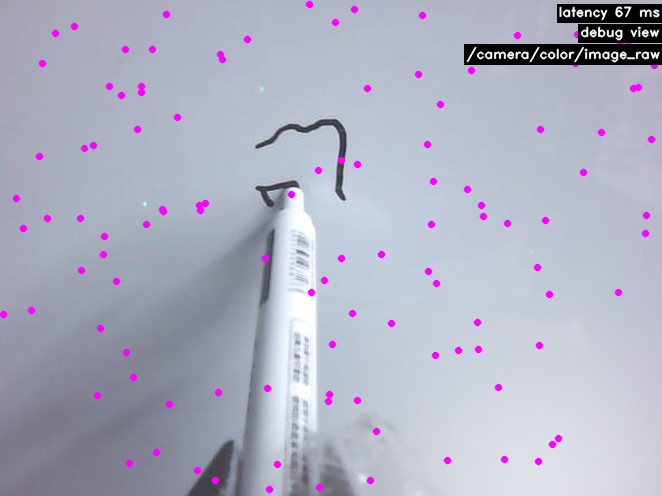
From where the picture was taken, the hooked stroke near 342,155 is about 16.7 cm away.
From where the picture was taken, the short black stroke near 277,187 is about 17.3 cm away.
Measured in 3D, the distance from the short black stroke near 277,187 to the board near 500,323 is 9.0 cm.
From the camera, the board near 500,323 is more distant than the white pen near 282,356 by 6.6 cm.
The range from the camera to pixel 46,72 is 17.5 cm.
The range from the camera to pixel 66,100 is 17.7 cm.
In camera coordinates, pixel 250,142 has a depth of 17.1 cm.
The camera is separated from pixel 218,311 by 18.8 cm.
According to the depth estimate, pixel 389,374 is 18.9 cm from the camera.
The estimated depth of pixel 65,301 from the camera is 19.3 cm.
